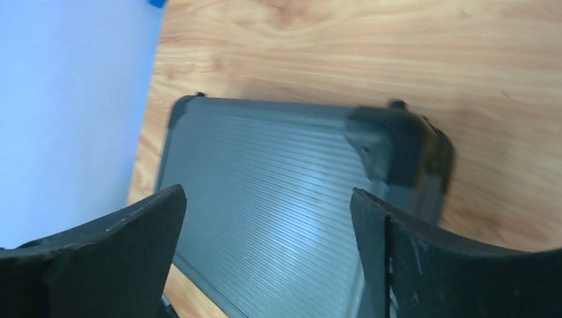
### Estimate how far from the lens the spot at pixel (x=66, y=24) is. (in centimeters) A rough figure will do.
59 cm

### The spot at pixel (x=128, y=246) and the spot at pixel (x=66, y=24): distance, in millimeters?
706 mm

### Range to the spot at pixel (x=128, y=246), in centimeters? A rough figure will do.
9 cm

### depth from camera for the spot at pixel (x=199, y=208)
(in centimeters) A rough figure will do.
32 cm

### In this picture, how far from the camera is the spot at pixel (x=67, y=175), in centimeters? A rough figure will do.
67 cm

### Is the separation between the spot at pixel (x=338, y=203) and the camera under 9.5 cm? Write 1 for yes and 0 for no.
0

